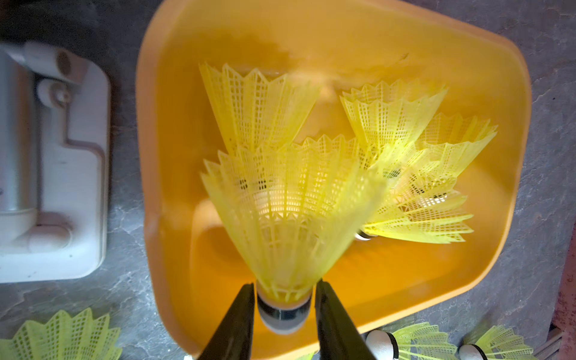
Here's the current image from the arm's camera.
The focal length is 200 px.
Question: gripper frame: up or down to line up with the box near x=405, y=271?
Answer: Down.

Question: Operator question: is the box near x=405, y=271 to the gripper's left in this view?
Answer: Nope.

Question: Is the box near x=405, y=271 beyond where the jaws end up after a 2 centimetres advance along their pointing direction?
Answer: Yep.

